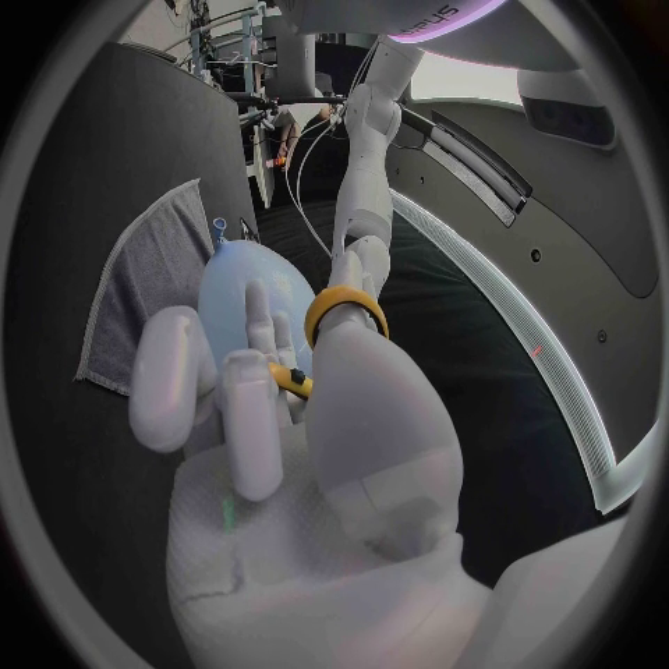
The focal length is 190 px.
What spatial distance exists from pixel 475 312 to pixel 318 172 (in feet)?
8.036

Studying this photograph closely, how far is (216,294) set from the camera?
17.4 cm

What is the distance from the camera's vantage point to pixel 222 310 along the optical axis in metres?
0.174

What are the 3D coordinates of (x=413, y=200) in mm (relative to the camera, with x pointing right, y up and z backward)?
(1010, 1296, -1924)

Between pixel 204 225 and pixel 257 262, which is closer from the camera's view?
pixel 257 262

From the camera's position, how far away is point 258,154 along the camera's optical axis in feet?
3.782

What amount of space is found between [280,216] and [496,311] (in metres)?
2.491

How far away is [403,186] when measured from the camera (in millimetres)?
2021

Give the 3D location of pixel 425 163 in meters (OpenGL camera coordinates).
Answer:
(1.041, 1.476, -1.560)

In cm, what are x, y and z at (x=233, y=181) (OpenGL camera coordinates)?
(-25.7, 32.5, -40.1)

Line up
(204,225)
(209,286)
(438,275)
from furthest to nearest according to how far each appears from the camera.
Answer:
(438,275)
(204,225)
(209,286)

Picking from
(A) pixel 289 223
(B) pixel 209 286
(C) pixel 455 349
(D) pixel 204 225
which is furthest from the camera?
(A) pixel 289 223

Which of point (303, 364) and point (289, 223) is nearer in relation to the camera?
point (303, 364)

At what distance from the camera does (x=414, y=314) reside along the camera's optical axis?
3.820 feet

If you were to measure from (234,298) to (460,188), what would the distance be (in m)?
1.963

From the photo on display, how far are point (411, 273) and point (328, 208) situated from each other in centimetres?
147.5

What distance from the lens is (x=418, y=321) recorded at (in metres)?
1.131

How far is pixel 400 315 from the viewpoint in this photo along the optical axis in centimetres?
115.6

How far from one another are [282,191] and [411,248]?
193.3 centimetres

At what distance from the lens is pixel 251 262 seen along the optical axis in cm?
18.5

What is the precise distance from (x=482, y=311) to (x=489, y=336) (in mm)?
223

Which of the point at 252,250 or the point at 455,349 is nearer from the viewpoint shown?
the point at 252,250

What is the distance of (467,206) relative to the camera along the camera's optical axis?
49.17 inches
